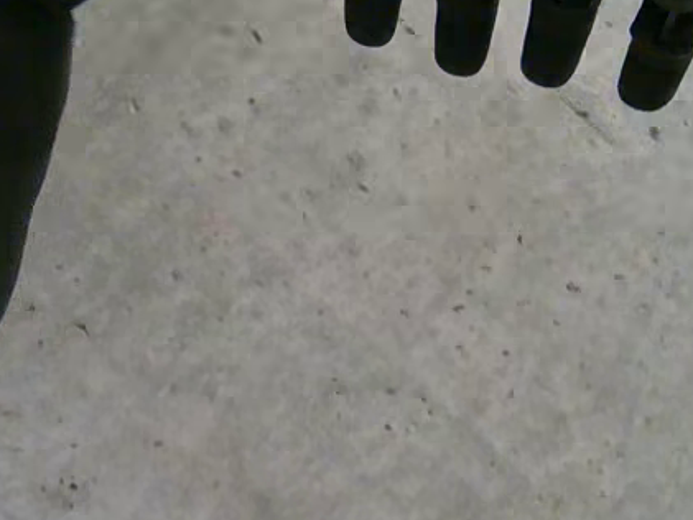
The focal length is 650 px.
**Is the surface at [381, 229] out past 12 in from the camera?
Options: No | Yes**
Yes

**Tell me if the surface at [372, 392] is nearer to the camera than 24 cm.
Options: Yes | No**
No

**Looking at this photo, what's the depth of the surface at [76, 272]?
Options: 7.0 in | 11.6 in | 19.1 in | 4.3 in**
19.1 in

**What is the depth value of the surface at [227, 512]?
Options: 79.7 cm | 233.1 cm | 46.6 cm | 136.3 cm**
46.6 cm

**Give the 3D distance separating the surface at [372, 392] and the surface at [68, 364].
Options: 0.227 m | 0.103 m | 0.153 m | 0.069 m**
0.227 m

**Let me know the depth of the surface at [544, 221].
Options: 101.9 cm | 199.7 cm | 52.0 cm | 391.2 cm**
52.0 cm

